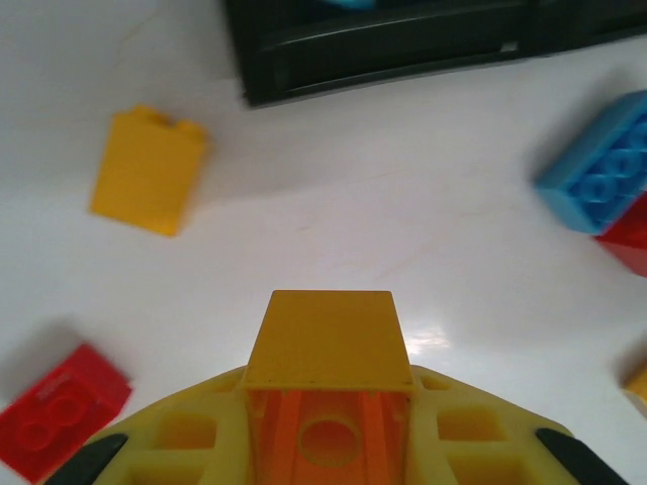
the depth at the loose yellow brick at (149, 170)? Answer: 0.142 meters
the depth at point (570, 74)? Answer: 0.192 meters
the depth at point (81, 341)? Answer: 0.181 meters
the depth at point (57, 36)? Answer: 0.157 meters
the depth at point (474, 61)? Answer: 0.153 meters
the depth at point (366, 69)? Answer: 0.147 meters
